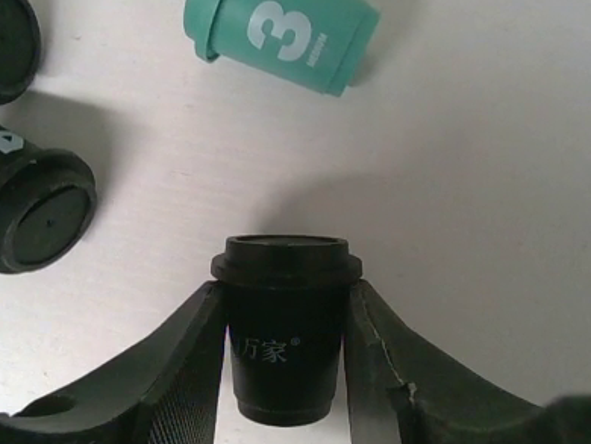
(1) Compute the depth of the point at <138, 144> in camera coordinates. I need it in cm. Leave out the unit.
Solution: 17.1
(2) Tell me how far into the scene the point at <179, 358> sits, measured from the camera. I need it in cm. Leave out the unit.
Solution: 9.5
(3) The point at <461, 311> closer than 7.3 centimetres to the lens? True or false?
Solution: false
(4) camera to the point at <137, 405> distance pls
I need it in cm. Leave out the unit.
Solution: 7.4
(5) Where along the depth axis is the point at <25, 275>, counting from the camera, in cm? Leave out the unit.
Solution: 17.3
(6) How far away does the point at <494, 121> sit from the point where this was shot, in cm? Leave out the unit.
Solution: 15.9
